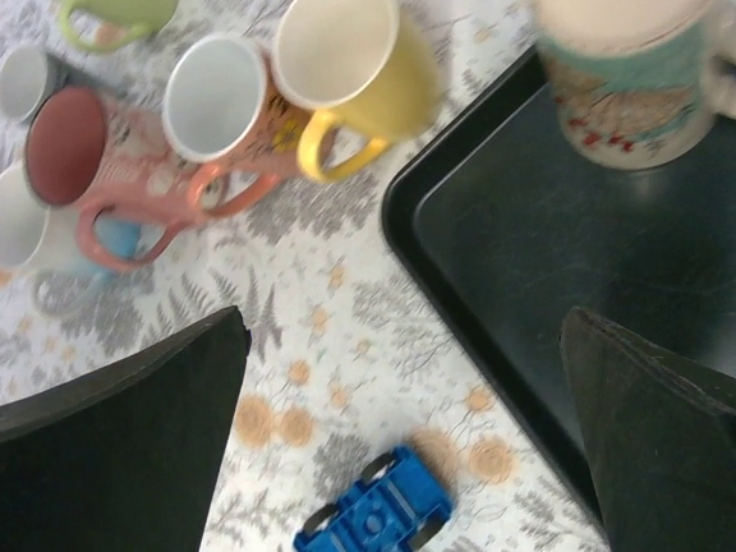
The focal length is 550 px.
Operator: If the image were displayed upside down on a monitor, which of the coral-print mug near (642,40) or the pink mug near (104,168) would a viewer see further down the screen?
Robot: the coral-print mug
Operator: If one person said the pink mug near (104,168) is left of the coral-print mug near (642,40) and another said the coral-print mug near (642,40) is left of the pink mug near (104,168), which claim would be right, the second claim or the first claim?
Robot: the first claim
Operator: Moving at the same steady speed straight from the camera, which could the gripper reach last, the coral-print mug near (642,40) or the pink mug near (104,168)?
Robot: the pink mug
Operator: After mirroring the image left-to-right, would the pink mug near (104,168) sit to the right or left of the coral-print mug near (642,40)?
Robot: right
